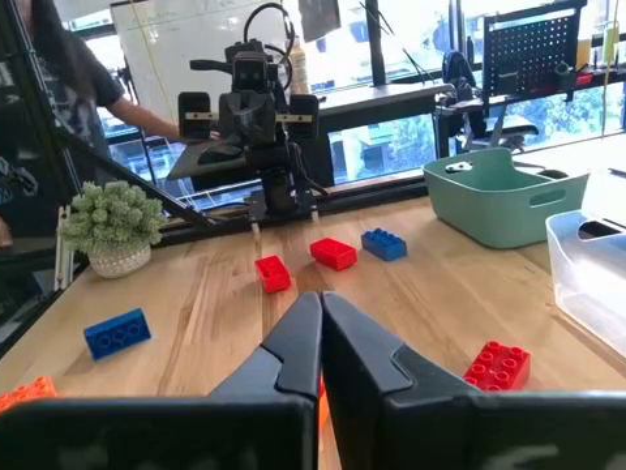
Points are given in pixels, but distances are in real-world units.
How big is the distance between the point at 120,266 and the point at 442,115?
2258 mm

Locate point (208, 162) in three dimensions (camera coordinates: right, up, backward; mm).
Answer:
(-266, 183, -1057)

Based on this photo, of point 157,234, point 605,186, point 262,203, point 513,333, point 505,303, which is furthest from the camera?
point 605,186

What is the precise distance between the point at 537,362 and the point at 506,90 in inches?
87.56

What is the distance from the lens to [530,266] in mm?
488

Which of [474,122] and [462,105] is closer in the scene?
[462,105]

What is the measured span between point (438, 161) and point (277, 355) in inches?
25.60

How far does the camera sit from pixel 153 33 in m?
2.72

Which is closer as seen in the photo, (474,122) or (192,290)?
(192,290)

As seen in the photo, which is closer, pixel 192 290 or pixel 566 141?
pixel 192 290

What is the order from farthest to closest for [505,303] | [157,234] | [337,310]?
[157,234], [505,303], [337,310]

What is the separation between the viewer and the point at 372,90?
1339 mm

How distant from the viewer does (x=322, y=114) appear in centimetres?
110.0

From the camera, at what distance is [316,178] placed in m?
1.14

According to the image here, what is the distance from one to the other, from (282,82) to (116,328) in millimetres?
406

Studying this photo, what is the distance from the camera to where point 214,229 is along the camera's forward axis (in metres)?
0.75

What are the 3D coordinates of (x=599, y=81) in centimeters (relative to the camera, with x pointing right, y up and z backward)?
(143.6, 77.4, -223.5)

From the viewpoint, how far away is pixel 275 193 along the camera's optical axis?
74.0cm

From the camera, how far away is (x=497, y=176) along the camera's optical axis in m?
0.67

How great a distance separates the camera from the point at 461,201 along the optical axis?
0.56 m

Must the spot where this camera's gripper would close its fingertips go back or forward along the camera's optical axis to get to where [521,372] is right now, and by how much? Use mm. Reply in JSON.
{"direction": "forward", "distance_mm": 209}

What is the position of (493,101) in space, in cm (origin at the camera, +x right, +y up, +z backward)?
(92.7, 69.2, -226.0)

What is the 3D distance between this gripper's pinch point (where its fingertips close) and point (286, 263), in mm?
490

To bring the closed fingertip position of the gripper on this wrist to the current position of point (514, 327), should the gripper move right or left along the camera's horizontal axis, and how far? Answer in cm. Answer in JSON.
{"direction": "right", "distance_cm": 17.7}

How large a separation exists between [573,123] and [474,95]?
154.7 centimetres

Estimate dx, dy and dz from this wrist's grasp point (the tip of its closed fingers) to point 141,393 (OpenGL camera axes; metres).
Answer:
(-0.159, -0.125, -0.265)

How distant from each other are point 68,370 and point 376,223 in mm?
469
